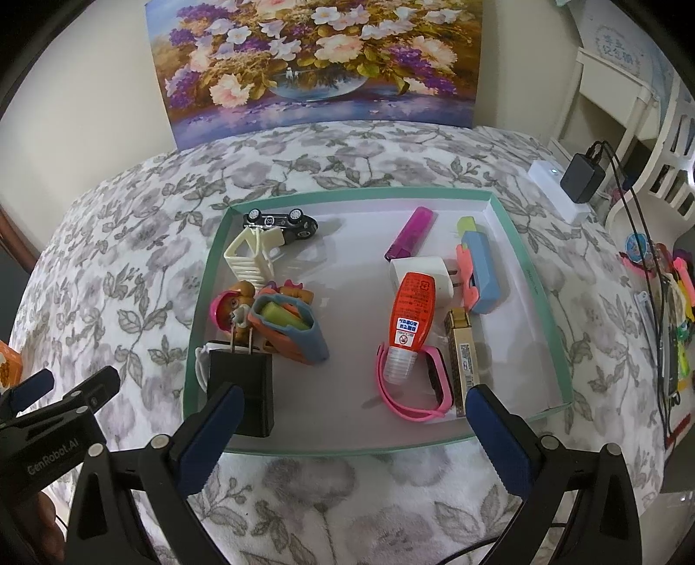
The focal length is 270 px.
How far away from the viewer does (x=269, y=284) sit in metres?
0.20

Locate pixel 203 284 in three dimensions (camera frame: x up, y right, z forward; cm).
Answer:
(1.9, -13.1, 20.8)

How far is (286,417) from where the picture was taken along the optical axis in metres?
0.18

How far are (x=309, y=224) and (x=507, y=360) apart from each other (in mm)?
211

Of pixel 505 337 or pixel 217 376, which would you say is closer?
pixel 217 376

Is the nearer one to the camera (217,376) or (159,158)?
(217,376)

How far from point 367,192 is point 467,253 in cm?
11.8

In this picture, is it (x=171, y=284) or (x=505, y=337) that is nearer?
(x=505, y=337)

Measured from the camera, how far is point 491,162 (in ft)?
1.09

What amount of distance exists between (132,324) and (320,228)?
239mm

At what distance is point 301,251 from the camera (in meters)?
0.25

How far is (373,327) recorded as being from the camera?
0.698ft

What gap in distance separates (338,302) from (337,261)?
4.3 centimetres

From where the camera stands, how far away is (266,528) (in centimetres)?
14.0

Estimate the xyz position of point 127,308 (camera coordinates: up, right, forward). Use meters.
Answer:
(-0.003, -0.266, 0.234)

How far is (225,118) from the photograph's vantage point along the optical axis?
0.37 metres

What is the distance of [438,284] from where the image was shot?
0.646ft
